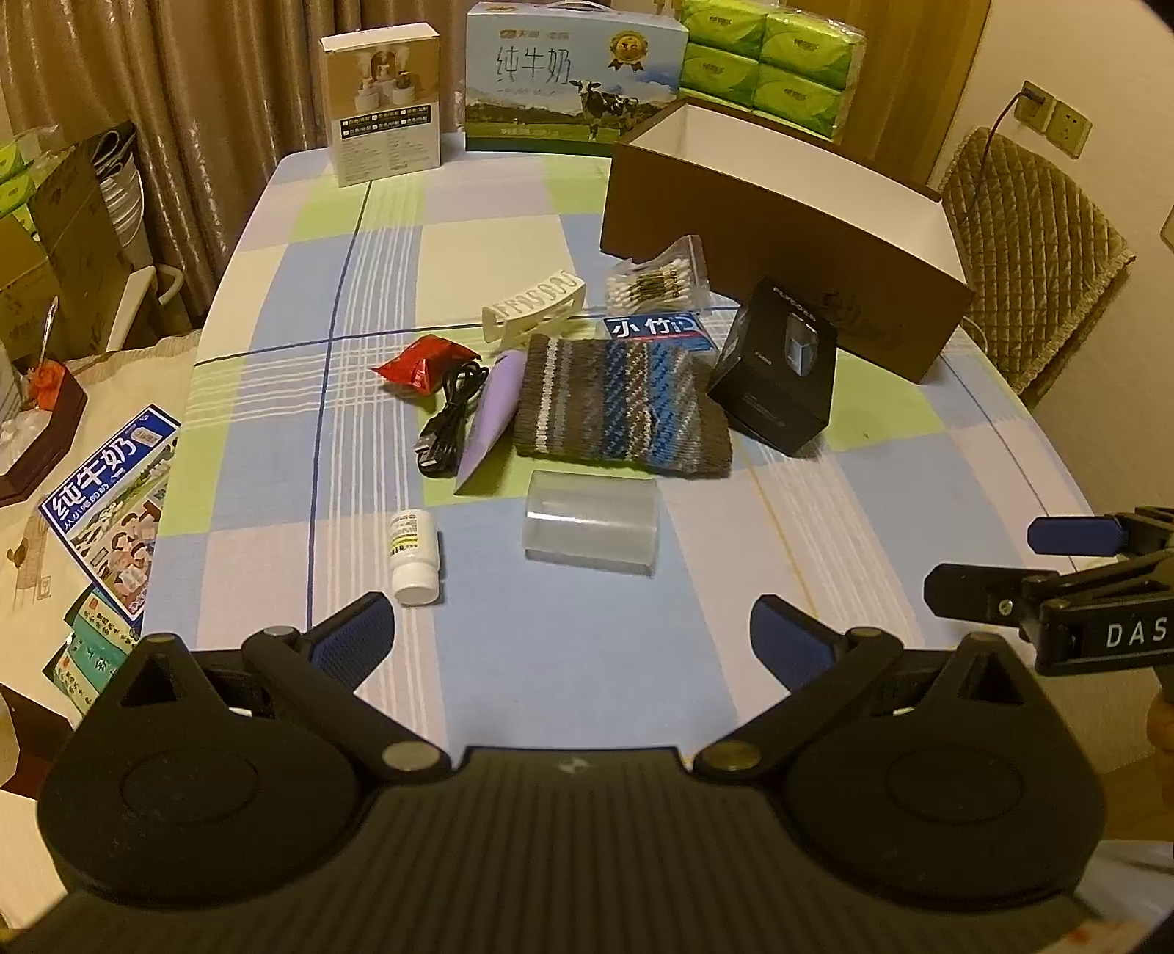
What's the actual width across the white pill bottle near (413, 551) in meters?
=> about 0.026 m
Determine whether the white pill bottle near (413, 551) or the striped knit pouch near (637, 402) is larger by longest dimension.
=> the striped knit pouch
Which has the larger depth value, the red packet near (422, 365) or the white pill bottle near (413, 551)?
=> the red packet
